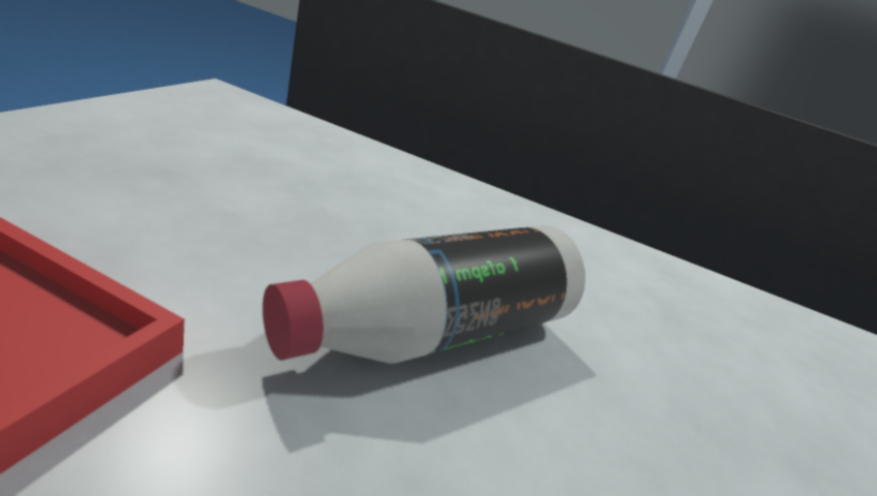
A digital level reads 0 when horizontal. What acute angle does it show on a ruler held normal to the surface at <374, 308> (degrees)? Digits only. 34
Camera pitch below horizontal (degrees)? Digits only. 28
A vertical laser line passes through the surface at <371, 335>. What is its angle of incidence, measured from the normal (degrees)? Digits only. 86
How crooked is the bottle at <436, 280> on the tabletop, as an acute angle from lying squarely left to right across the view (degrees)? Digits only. 35
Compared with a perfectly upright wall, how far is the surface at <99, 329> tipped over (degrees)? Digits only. 90
